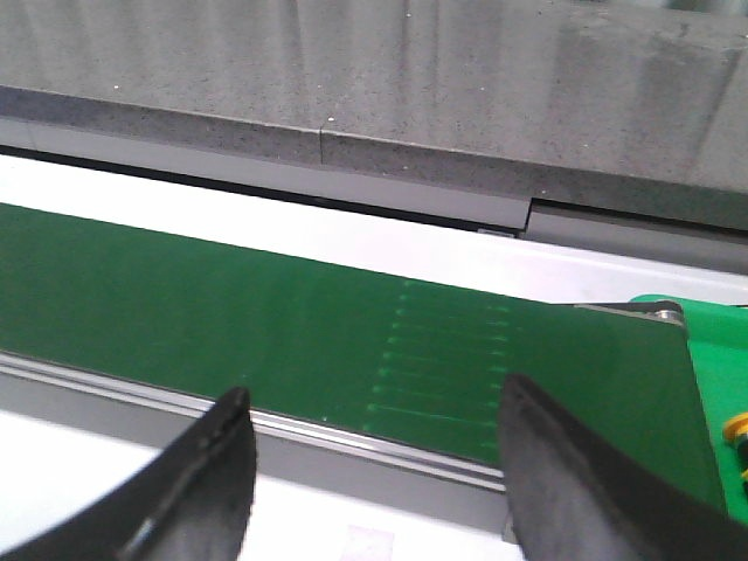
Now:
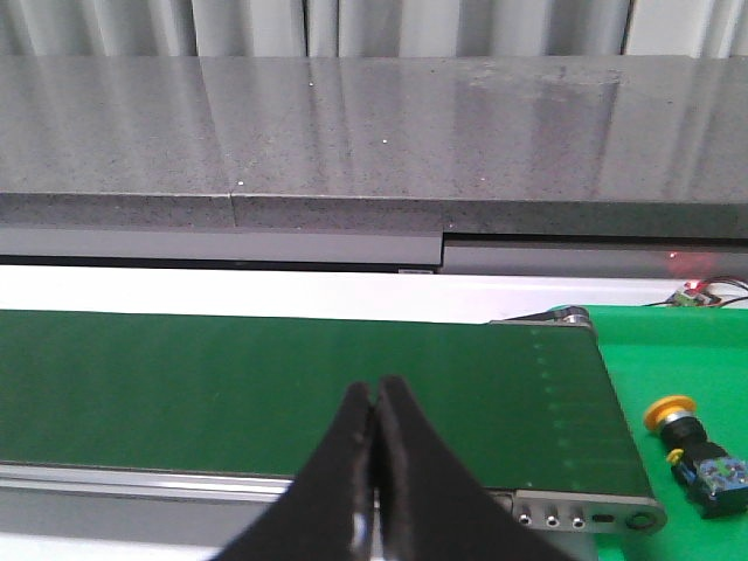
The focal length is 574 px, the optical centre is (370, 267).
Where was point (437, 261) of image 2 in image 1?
[521, 225]
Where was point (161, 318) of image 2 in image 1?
[246, 252]
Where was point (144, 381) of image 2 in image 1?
[228, 314]
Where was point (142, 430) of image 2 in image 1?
[224, 362]
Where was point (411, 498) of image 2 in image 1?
on the gripper
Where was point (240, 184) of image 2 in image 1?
[330, 120]
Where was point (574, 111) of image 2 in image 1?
[693, 78]
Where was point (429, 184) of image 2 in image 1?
[526, 144]
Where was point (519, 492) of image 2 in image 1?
hidden
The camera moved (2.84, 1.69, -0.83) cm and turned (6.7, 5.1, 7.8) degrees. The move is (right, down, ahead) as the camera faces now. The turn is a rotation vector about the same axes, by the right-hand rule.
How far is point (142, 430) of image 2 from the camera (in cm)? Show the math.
Match in image 1: (224, 362)
Lens distortion: small
Without the rotation = (224, 362) rotated by (-6.7, -5.1, -7.8) degrees = (183, 460)
Disparity in x = 183 - 142 = 41 px
Pixels from centre = 183 - 370 = -187 px
Depth = (focal length · move right - pixels from centre · move ahead) / disparity = (574 · 2.84 - (-187) · (-0.83)) / 41 = (1630.16 - 155.21) / 41 = 1474.95 / 41 = 36.0 cm
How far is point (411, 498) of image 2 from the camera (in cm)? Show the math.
Match in image 1: it moves with the camera, so can't triangulate
Depth by eye ≈ 7.3 cm
